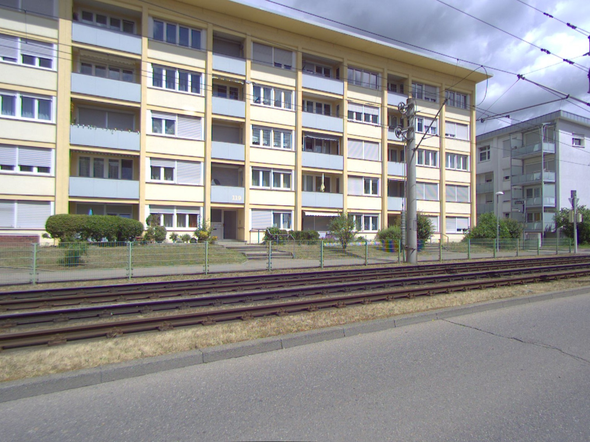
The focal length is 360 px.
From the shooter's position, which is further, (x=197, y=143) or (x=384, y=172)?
(x=384, y=172)

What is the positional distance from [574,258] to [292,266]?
1730cm

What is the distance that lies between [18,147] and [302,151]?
638 inches

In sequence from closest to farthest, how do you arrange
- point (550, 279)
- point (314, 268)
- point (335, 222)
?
1. point (550, 279)
2. point (314, 268)
3. point (335, 222)

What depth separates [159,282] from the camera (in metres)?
10.2

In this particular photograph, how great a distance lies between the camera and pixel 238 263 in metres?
14.6

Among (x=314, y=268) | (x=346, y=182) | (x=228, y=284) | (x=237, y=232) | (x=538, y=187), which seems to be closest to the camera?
(x=228, y=284)

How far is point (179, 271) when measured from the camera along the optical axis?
39.2 ft

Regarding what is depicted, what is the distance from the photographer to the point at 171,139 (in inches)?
824

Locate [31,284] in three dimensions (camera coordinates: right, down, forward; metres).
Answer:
(-7.15, 1.65, 9.45)

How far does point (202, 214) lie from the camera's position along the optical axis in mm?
21738

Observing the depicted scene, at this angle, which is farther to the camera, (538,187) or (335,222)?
(538,187)

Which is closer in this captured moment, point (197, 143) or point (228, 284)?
point (228, 284)

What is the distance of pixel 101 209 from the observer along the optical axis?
65.4 feet

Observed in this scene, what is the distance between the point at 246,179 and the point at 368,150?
1037cm

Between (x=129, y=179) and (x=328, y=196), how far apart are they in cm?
1302

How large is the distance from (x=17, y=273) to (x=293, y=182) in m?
16.9

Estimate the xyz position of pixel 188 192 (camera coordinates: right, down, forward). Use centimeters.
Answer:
(-637, -162, 2137)

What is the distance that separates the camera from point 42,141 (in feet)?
58.7

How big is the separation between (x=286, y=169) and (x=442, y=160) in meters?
14.6

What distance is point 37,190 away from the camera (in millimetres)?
17719

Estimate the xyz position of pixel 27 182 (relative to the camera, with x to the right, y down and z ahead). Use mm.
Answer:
(-13443, -1884, 17548)

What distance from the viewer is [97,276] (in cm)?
1062
